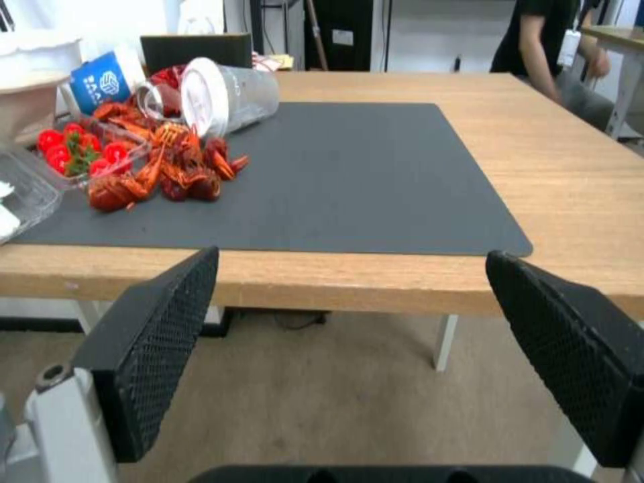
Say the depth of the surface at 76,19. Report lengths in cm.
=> 80
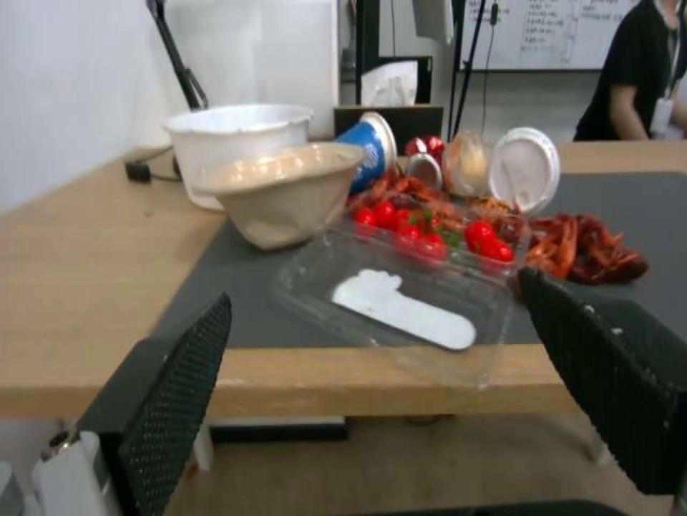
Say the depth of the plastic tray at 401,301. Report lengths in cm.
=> 30
